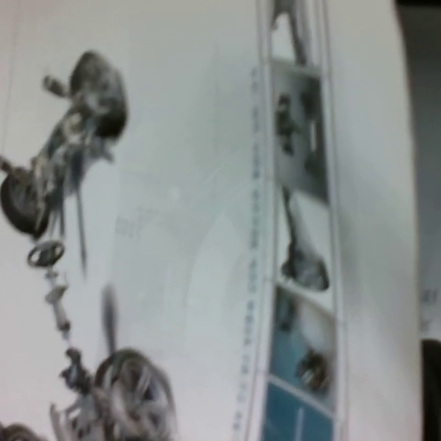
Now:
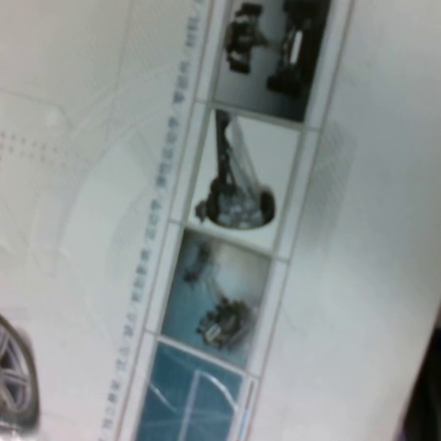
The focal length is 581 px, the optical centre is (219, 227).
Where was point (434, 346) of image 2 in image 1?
on the gripper
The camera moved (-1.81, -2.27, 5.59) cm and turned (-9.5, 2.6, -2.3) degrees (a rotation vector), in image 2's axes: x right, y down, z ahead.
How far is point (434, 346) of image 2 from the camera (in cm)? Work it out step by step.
Same point in image 1: it moves with the camera, so can't triangulate
Depth ≈ 11.0 cm
